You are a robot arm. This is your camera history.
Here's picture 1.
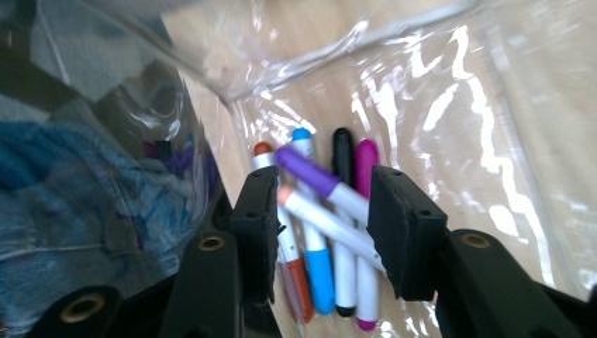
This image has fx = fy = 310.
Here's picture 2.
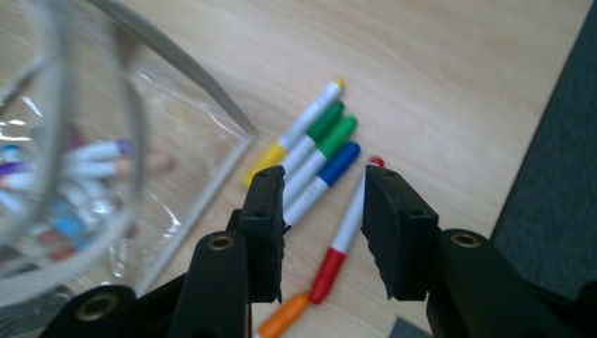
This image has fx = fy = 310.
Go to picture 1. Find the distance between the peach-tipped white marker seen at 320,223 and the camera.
21.6 cm
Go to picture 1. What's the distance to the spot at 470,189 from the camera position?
22.1 cm
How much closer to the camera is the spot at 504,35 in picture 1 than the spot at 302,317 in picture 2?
3.6 cm
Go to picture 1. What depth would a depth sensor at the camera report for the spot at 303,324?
23.0 cm
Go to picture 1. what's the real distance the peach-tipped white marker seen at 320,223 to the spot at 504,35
19.2 cm
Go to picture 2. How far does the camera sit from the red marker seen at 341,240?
26.2 cm
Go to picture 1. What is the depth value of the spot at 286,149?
21.8 cm
